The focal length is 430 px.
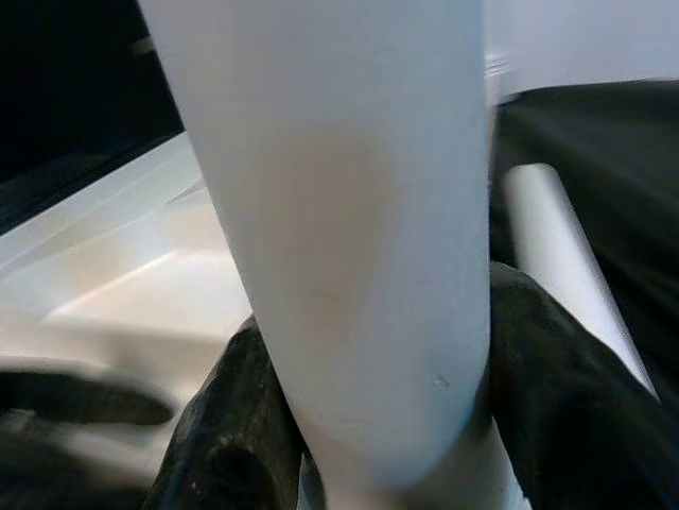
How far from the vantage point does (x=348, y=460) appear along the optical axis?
2.53 inches

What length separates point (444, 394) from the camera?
0.198 feet

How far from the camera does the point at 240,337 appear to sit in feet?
0.242

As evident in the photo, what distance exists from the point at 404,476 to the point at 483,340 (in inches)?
0.93

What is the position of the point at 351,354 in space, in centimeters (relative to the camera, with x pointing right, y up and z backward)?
(0.2, -1.4, -5.6)

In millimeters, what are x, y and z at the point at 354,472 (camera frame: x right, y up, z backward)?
(2, -34, -65)

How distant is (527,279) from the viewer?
7.3 cm

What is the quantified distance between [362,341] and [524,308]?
0.087 feet

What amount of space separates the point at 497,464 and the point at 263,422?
40mm

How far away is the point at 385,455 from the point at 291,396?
0.053ft

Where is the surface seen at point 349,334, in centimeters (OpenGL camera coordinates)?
(0.1, -1.1, -5.5)

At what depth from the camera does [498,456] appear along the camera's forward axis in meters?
0.070

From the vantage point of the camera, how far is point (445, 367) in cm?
5.9

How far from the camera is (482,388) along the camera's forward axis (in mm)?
65

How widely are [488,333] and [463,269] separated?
1.4cm

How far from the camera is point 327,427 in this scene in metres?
0.062

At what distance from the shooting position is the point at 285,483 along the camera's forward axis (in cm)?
6.2

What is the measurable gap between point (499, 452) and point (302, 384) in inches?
1.41
